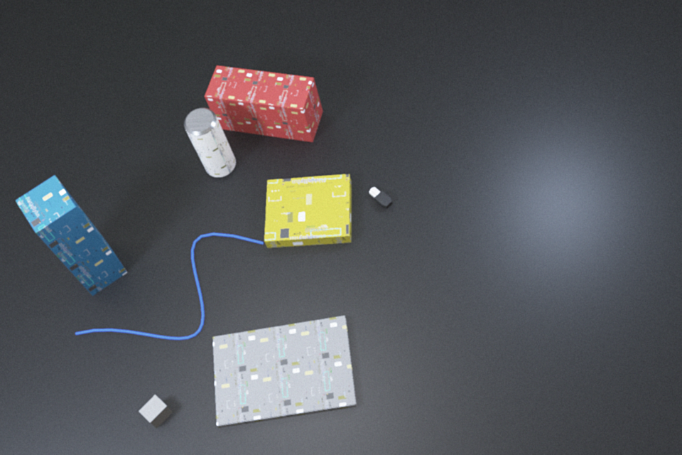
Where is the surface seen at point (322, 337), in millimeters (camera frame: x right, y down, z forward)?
(-27, 164, 1399)

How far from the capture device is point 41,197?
1.34m

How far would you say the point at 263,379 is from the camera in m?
1.38

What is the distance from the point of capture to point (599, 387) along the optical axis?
1.31 m

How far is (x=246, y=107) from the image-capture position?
5.065 feet

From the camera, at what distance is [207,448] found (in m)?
1.35

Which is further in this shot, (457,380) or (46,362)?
(46,362)

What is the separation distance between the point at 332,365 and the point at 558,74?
63.4 centimetres

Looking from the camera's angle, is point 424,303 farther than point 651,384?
Yes

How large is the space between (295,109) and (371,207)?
199 millimetres

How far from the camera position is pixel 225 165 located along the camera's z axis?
1.55m

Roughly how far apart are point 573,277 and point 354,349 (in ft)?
1.13

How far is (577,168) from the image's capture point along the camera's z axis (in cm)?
148.9

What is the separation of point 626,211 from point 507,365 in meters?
0.31

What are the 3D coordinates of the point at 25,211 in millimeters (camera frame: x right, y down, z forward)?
(-452, -23, 1338)

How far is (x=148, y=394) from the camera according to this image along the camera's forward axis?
1409mm

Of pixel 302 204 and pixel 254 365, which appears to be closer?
pixel 254 365
